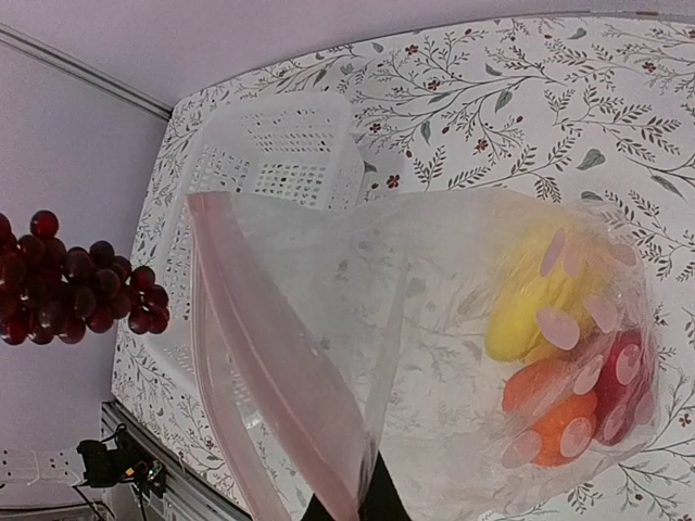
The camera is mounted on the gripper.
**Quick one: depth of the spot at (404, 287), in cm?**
37.0

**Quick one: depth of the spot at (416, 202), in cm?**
38.6

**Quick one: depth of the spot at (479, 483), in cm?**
29.0

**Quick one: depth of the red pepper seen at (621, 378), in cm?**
21.2

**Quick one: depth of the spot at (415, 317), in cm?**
35.8

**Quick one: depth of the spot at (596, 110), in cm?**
29.8

